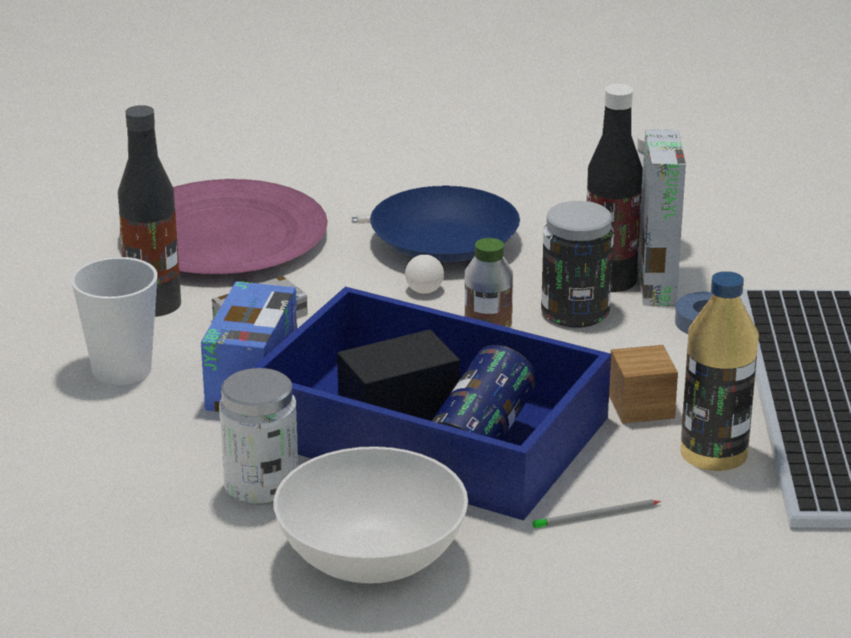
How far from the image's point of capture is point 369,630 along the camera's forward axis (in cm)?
182.2

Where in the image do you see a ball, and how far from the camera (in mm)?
(424,274), 2312 mm

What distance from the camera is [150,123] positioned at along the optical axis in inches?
86.74

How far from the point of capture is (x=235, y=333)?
2.102 m

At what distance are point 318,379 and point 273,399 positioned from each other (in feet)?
0.795

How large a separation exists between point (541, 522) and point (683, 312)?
40.6 cm

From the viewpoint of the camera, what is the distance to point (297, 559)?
191.1cm

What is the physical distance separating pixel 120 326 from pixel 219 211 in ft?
1.329

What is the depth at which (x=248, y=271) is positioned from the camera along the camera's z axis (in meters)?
2.348

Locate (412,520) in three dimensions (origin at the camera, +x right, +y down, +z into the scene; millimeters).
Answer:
(-12, 185, 1944)

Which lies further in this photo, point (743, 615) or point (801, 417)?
point (801, 417)

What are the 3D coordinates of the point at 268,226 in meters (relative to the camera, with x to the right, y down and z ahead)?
(-0.183, -0.108, 2.472)

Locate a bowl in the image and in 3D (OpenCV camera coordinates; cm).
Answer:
(443, 221), at (2.1, -11.5, 248.0)

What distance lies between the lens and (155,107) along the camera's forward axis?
2776 millimetres

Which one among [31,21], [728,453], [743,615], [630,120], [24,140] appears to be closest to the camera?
[743,615]

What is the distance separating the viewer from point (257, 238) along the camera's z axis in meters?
2.445

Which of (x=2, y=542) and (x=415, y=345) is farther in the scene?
(x=415, y=345)

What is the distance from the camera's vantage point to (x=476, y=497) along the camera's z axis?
6.487 feet

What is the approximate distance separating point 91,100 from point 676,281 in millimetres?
906
